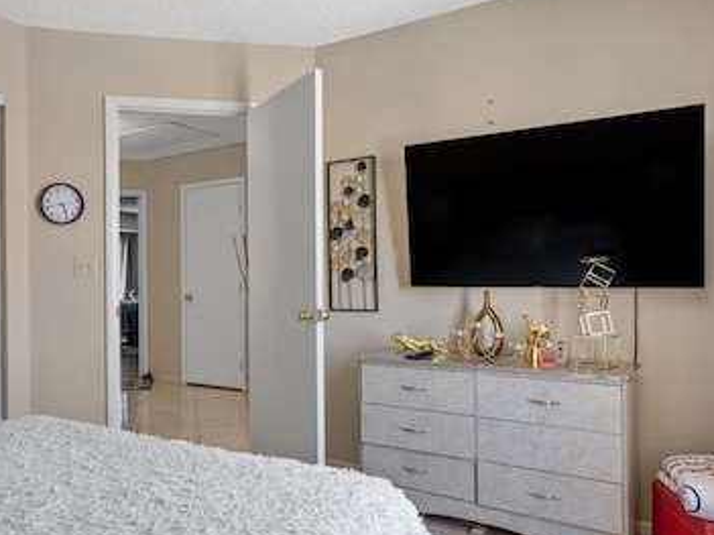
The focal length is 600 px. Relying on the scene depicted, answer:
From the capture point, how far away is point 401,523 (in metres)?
1.32

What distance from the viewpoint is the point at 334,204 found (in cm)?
339

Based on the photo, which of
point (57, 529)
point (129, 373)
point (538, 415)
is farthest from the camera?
point (129, 373)

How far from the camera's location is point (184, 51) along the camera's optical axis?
3259 millimetres

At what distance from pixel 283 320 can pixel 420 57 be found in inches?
60.6

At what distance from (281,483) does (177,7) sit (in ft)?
7.99

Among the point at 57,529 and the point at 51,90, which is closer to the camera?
the point at 57,529

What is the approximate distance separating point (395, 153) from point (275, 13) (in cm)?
93

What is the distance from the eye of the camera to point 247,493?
1.27m

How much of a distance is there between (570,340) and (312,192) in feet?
4.39

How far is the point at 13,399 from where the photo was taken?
2889 mm

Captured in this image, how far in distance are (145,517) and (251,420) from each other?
205cm

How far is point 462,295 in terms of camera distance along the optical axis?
305 cm

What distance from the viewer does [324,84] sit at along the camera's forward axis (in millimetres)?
3452

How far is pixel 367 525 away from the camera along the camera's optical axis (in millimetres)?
1210

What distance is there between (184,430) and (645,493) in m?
2.96

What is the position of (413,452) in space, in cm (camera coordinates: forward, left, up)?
(272, -25, -84)

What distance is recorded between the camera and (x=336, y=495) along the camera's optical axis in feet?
4.22

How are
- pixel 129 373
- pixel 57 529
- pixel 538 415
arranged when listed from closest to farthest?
pixel 57 529, pixel 538 415, pixel 129 373

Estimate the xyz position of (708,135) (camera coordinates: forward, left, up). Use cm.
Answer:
(256, -139, 53)

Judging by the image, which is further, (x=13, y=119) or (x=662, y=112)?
(x=13, y=119)

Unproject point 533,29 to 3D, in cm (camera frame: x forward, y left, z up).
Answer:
(291, -81, 110)

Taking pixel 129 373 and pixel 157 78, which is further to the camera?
pixel 129 373
